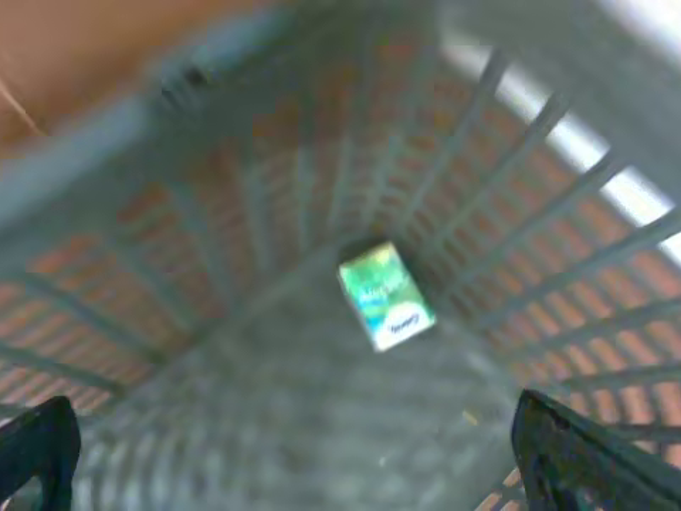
(1) Is the small green box seen at column 385, row 295 found on the right side of the jaws from the camera's view? Answer in JSON.
Solution: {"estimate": true}
(2) Estimate how much forward motion is left before the fingertips draw even with the small green box seen at column 385, row 295. I need it in cm. Answer in JSON.
Solution: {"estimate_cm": 24.5}
